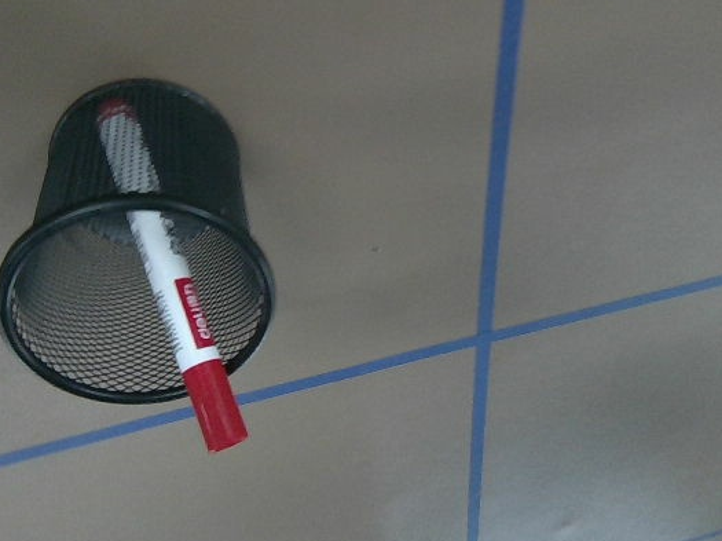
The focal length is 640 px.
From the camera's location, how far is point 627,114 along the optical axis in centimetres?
34.4

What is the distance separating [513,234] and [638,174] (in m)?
0.078

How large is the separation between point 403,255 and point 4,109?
0.212 m

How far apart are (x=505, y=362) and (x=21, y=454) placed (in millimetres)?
323

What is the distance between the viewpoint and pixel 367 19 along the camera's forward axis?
0.279 metres

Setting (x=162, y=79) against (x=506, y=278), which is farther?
(x=506, y=278)

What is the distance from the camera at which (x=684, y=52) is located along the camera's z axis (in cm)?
32.7

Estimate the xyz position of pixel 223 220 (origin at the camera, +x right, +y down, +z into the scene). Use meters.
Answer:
(-0.045, -0.016, 0.209)

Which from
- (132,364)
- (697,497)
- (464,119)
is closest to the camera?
(132,364)

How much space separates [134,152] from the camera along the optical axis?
225 mm

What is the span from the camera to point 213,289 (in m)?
0.279

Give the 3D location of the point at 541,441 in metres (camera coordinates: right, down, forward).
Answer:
(0.145, 0.138, 0.521)

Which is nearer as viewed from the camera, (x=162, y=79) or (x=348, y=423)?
(x=162, y=79)

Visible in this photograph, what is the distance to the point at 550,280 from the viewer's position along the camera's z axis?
0.409 m

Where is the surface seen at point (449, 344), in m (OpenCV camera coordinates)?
(0.058, 0.049, 0.425)

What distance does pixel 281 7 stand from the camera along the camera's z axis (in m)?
0.267

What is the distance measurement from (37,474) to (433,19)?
36.6 cm

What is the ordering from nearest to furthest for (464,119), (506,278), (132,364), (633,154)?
1. (132,364)
2. (464,119)
3. (633,154)
4. (506,278)

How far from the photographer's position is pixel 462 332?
0.420 meters

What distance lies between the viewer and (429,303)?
0.397 meters

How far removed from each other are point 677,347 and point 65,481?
0.446 m

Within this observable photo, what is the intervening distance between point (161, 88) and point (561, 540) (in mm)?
579

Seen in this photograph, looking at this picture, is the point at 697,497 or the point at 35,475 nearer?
the point at 35,475
